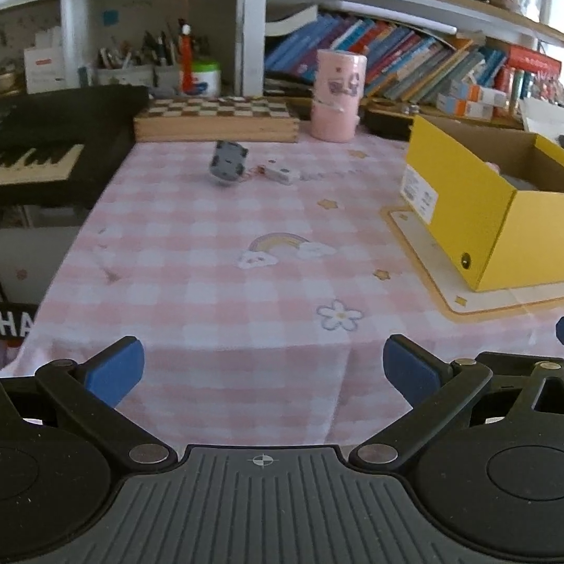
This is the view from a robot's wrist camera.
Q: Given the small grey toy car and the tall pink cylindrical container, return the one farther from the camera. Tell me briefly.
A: The tall pink cylindrical container, I'd say.
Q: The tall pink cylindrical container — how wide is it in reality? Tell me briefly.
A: 8.5 cm wide.
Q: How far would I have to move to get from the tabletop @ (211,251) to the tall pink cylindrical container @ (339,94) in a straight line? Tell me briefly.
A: About 39.5 cm.
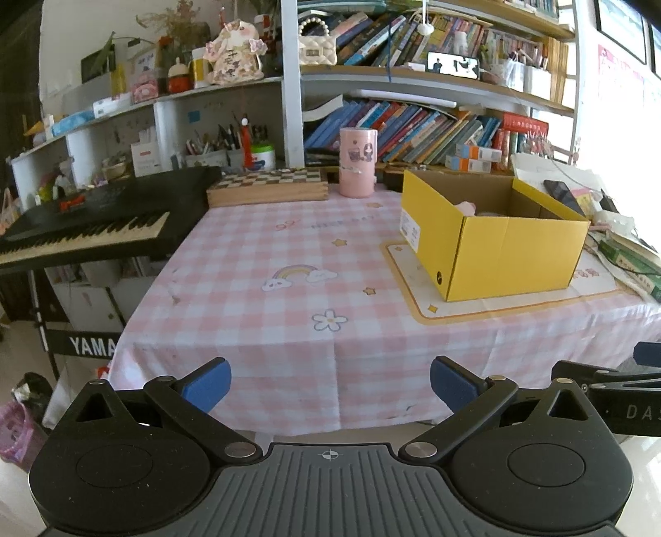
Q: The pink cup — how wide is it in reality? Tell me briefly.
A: 8.4 cm wide.
